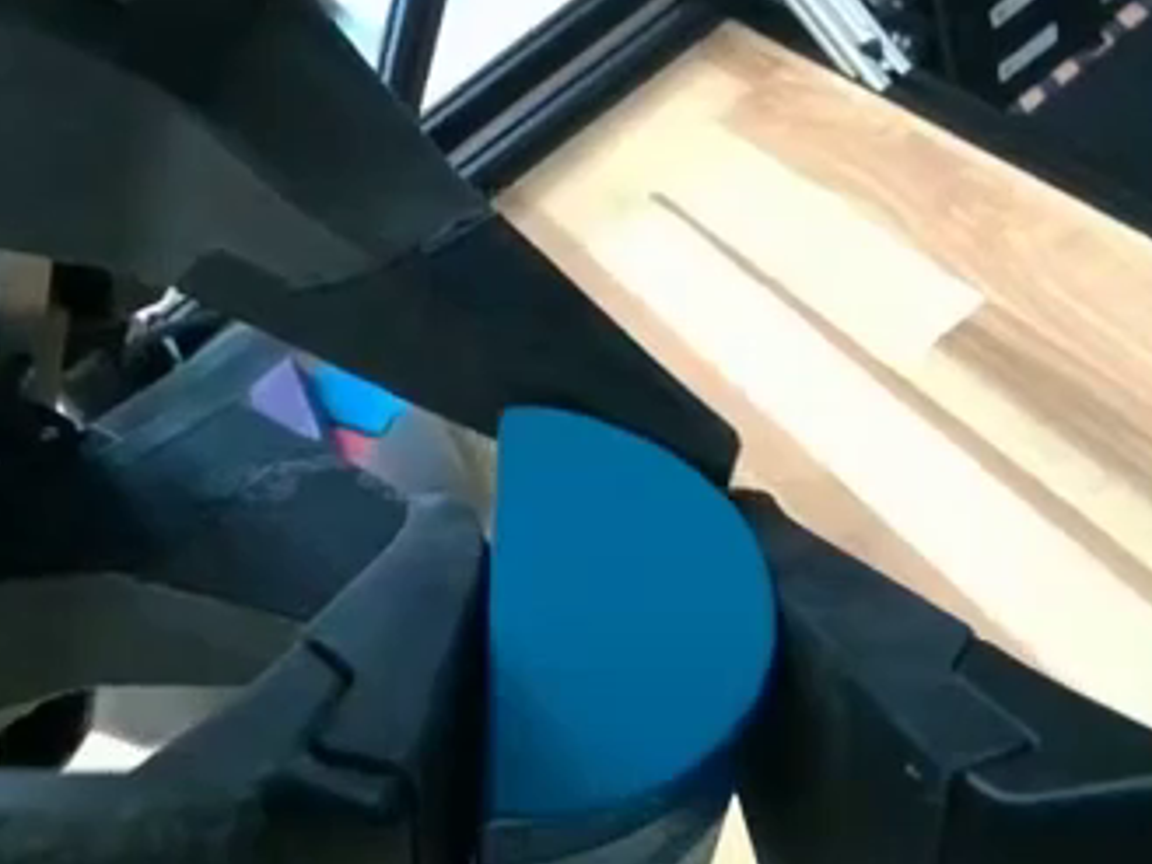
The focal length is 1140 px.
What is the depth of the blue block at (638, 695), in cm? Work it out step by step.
Real size ~ 1.8 cm
Edges: (490, 690), (759, 700)
Size in the image = sqrt((759 - 490)**2 + (700 - 690)**2) = 269 px
Distance = focal length * real size / size in the image = 1140 * 1.8 / 269 = 7.6 cm
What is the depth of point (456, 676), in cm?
7.4
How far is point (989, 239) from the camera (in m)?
0.427
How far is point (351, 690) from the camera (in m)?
0.067
